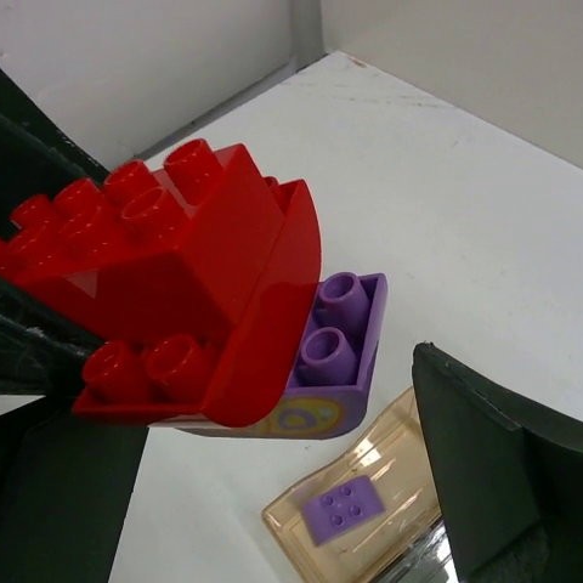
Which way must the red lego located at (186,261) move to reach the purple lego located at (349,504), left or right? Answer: right
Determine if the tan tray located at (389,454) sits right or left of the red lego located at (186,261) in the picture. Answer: right
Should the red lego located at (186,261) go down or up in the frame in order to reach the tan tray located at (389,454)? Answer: down
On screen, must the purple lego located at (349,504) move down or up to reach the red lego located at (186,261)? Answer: up
